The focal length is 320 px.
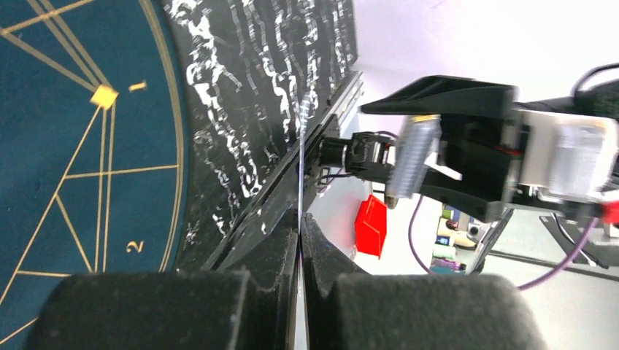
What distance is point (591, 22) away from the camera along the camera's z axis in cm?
57.3

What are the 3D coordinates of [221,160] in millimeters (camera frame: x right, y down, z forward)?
(-105, -23, 403)

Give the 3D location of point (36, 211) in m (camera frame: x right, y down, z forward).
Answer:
(-0.194, 0.024, 0.226)

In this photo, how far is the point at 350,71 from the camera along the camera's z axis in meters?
0.776

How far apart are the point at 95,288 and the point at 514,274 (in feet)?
10.928

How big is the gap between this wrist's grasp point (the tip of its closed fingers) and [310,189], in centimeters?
50.7

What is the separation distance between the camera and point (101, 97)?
10.01 inches

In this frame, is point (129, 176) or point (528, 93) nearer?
point (129, 176)

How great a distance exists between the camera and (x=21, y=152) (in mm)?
213

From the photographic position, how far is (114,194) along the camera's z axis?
0.277 meters

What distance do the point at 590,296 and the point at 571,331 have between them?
0.354 m

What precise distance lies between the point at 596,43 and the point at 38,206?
874mm

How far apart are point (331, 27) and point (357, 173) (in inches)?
11.96

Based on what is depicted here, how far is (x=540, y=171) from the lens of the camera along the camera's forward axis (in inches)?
9.10

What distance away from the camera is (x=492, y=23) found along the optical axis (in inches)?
25.20

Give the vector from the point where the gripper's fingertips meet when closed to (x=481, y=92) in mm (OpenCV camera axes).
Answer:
(135, -82, 84)

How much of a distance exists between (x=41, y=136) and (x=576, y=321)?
3.315 metres

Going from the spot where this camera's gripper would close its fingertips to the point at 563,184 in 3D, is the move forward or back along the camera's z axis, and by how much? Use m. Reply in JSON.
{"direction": "forward", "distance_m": 0.045}

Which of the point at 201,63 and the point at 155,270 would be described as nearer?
the point at 155,270

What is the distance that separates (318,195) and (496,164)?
46.9cm

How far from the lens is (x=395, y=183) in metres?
0.263

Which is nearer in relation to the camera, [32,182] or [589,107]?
[32,182]

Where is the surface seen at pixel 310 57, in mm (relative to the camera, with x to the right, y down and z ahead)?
(13, -222, 582)

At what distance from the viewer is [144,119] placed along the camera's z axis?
29.3 cm

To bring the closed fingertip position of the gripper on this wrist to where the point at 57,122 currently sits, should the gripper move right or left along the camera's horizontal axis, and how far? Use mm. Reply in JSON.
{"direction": "left", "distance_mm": 179}

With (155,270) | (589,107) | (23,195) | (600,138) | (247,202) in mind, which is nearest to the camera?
(600,138)

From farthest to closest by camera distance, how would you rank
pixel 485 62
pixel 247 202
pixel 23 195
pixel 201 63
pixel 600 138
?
pixel 485 62 → pixel 247 202 → pixel 201 63 → pixel 23 195 → pixel 600 138
